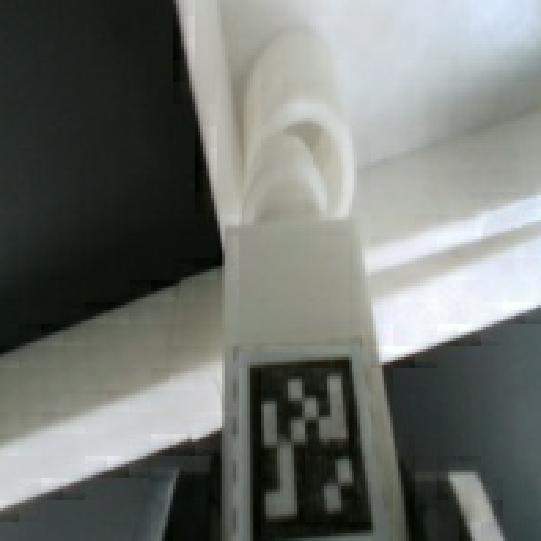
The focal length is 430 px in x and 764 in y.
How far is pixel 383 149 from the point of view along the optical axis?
0.165 meters

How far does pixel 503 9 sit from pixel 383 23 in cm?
4.2

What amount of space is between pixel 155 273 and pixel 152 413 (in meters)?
0.033

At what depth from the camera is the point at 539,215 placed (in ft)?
0.480

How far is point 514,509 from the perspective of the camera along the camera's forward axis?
0.269m

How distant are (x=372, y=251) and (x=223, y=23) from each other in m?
0.066

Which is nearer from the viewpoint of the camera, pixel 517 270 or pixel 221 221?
pixel 221 221

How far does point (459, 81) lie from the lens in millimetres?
156

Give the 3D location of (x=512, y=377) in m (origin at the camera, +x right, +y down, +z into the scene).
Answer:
(0.125, 0.031, 0.220)

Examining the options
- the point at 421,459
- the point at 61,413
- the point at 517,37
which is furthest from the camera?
the point at 421,459

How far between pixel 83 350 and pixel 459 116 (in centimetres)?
15.8

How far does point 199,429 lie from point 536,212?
5.15 inches

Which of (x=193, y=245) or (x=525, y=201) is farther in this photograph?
(x=193, y=245)

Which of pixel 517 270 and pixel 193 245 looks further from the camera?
pixel 193 245

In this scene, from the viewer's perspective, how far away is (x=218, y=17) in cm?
14.1

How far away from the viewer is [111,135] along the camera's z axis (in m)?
0.157

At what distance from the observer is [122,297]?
186mm

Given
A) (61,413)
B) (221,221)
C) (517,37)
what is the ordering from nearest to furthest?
(221,221) < (517,37) < (61,413)

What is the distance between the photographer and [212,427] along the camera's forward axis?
0.172 m

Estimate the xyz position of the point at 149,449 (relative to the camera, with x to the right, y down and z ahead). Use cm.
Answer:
(-4.8, 4.0, 17.4)

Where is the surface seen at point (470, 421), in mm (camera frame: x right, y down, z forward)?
(109, 46, 232)

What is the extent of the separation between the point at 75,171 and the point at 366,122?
0.352 ft

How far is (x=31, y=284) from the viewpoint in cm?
18.1
